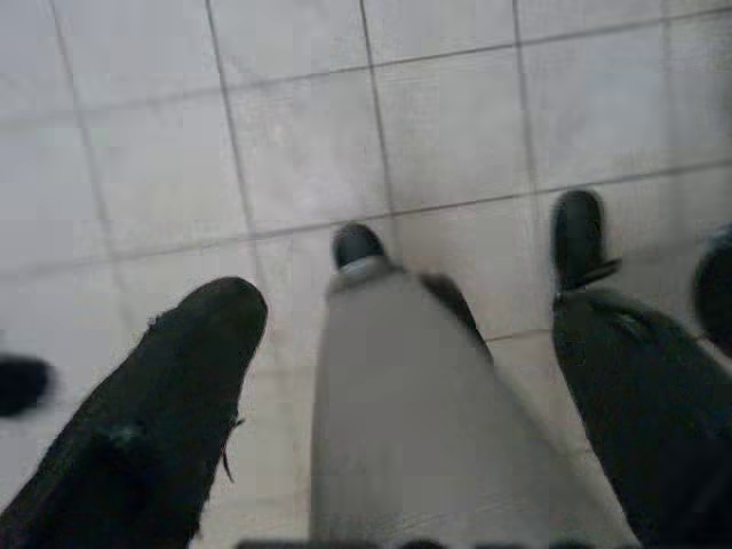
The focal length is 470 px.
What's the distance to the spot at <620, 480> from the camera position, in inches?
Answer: The spot at <620, 480> sits about 3.0 inches away.
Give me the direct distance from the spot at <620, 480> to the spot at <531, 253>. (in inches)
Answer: It comes to 22.7 inches.
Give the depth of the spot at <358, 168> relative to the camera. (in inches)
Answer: The depth is 23.7 inches.
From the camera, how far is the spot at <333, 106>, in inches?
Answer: It's roughly 23.3 inches from the lens.
